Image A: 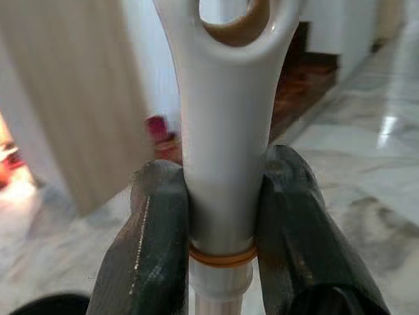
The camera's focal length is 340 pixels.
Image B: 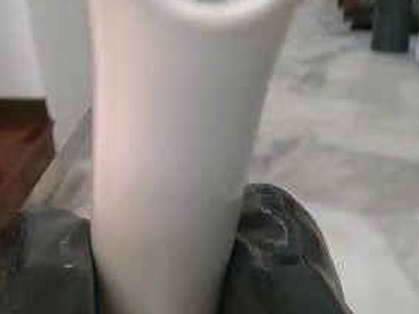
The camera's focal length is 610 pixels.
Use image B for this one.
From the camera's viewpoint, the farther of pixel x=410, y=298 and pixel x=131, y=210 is pixel x=410, y=298.
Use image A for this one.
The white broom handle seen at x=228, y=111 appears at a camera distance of 6.8 centimetres.
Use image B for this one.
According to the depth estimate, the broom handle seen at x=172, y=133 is 6.9 centimetres from the camera.
